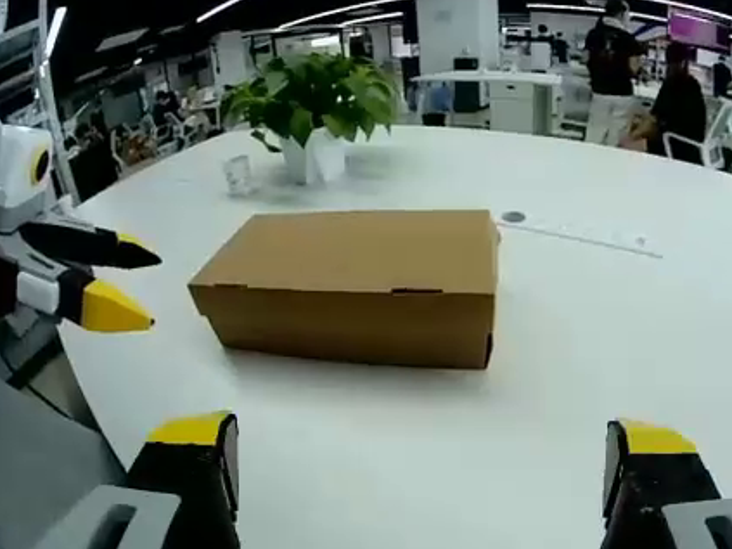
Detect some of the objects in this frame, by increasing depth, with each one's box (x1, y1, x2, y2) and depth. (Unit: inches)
- brown cardboard box: [189, 211, 498, 369], 11.4 in
- white power strip: [495, 211, 663, 260], 20.6 in
- green potted plant: [222, 54, 398, 184], 25.2 in
- white office chair: [663, 133, 723, 170], 73.3 in
- white office chair: [552, 76, 592, 140], 102.8 in
- white cabinet: [488, 81, 552, 135], 115.9 in
- white office chair: [157, 113, 185, 158], 172.1 in

